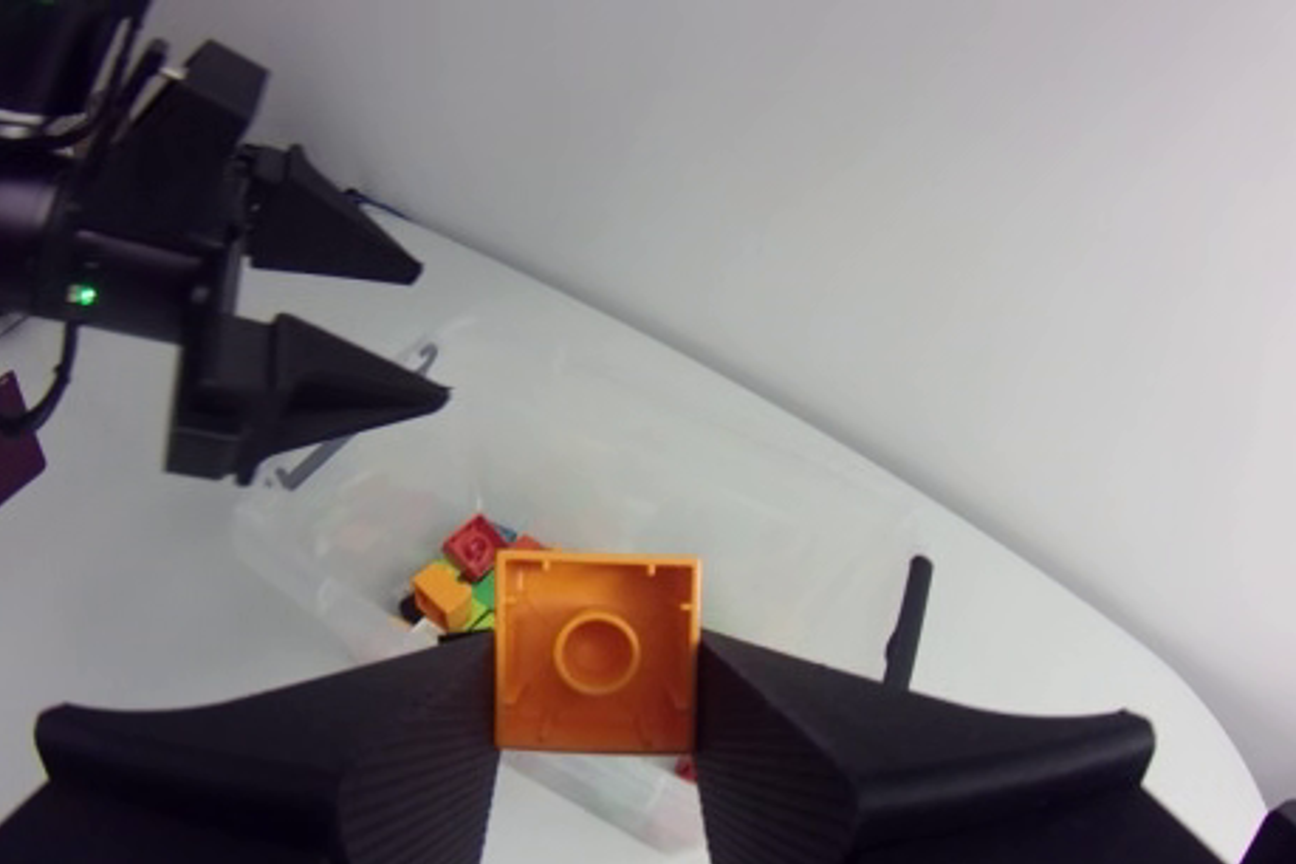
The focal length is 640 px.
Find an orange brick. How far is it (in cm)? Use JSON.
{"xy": [594, 650], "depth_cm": 10.4}
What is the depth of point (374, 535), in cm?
40.2
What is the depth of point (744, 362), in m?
0.630
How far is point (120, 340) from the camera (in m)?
0.591
